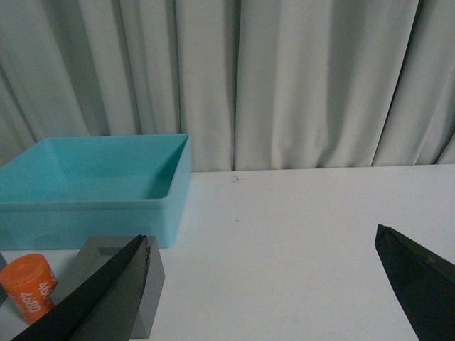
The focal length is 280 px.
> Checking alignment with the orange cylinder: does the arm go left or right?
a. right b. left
b
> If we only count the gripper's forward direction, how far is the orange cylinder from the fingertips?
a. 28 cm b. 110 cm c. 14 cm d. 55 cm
c
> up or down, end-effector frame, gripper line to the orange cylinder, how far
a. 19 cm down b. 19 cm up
a
